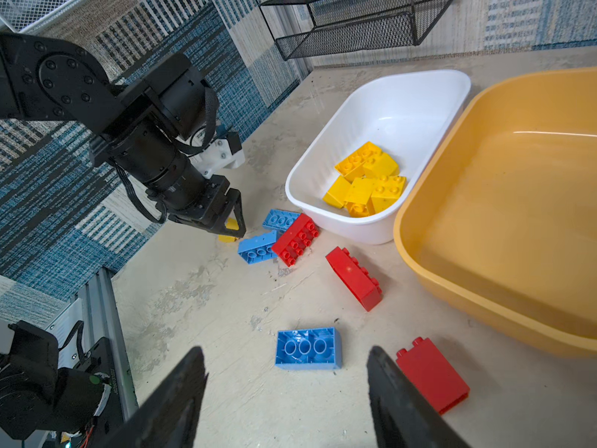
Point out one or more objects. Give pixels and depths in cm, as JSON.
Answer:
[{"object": "red lego", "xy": [432, 380], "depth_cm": 19.5}, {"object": "blue lego", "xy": [308, 349], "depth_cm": 26.4}]

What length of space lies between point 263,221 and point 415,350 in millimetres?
282

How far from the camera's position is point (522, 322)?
16.4 centimetres

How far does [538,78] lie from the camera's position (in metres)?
0.268

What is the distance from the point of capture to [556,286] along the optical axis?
8.60 inches

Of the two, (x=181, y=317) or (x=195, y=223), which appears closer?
(x=195, y=223)

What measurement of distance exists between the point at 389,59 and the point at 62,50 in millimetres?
571

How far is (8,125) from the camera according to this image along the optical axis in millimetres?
409

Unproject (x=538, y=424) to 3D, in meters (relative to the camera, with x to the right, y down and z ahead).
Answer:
(0.164, 0.129, 0.182)

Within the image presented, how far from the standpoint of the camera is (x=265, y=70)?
68.3 cm

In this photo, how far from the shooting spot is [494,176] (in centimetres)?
29.2

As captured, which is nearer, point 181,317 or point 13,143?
point 181,317

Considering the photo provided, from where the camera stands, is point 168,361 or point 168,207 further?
point 168,361

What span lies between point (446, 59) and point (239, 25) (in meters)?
0.465

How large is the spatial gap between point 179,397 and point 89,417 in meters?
0.393

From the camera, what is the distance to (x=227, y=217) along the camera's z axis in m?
0.341

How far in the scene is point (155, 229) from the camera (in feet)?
2.066

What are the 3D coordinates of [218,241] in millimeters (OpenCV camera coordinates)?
(-144, 29, 443)
